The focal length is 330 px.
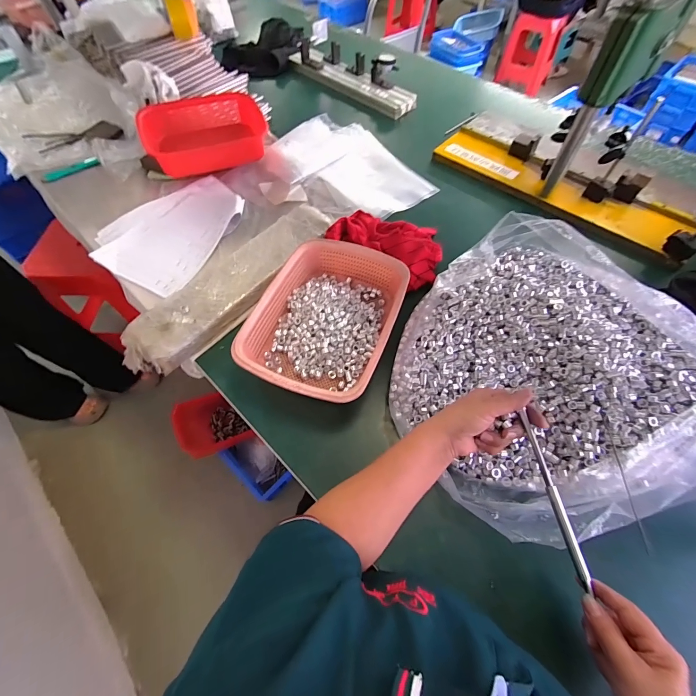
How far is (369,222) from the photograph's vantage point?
0.687 metres

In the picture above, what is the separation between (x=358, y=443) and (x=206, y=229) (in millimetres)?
553

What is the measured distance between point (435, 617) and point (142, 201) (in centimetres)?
94.8

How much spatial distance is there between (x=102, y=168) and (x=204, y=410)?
28.58 inches

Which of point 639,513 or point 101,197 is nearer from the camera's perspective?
point 639,513

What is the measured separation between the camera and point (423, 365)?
526mm

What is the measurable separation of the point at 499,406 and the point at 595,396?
0.598 ft

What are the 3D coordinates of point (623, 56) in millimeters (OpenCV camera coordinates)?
(415, -438, 494)

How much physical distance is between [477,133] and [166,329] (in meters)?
0.871

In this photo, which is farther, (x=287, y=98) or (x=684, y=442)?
(x=287, y=98)

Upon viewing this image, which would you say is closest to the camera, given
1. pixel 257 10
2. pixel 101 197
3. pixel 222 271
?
pixel 222 271

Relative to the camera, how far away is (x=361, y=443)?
1.791 ft

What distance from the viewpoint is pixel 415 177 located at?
0.806m

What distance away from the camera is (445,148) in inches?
33.46

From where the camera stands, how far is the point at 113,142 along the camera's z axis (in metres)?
0.836

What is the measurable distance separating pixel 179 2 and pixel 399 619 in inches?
51.84

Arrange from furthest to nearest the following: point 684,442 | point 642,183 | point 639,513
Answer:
1. point 642,183
2. point 684,442
3. point 639,513

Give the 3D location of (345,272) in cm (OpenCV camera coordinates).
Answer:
(-0.5, -14.9, 64.5)

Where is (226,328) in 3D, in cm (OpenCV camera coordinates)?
(-21.9, -3.5, 59.0)

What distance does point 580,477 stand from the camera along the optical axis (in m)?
0.444

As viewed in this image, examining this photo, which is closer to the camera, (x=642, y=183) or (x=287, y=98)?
(x=642, y=183)

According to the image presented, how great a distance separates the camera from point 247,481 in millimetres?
1046

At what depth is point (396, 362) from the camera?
0.525 metres
